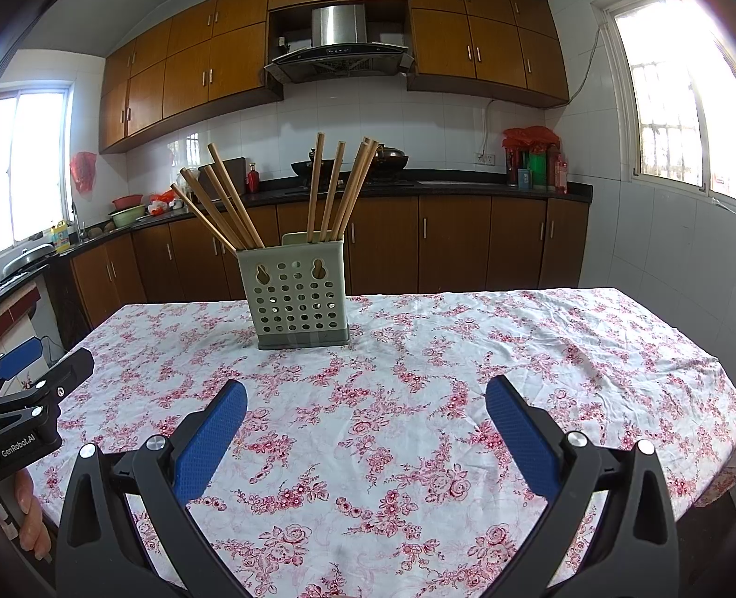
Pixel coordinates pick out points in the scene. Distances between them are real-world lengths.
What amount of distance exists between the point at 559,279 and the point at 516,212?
585mm

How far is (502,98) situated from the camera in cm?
158.9

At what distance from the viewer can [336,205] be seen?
145.8 centimetres

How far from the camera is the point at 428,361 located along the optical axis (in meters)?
0.353

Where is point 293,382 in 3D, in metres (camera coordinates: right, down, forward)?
(-0.088, 0.098, 0.320)

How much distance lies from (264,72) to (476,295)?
1.807m

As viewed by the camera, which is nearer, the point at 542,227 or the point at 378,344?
the point at 378,344

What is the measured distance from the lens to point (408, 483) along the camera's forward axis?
0.198 meters

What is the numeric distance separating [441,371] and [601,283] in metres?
1.758

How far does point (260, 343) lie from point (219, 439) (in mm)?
319

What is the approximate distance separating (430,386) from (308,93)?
2150 millimetres

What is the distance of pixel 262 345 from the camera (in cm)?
38.7

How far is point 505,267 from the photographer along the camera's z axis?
5.254 feet

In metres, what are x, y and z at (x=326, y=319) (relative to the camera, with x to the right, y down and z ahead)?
(-0.054, 0.027, 0.378)

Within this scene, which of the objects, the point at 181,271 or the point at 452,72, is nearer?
the point at 452,72

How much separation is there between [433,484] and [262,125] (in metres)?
2.283

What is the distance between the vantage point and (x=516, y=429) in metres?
0.076

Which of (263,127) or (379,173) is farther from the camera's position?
(263,127)

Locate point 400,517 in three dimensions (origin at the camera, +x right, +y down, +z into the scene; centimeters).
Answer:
(2.4, 16.4, 17.0)

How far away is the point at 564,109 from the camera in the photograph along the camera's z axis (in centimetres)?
138.7

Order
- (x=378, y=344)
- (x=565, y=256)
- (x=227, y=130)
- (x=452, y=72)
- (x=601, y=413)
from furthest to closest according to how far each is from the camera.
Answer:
1. (x=227, y=130)
2. (x=565, y=256)
3. (x=452, y=72)
4. (x=378, y=344)
5. (x=601, y=413)

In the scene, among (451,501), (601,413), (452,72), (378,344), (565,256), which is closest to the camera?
(451,501)

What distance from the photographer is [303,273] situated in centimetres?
34.4
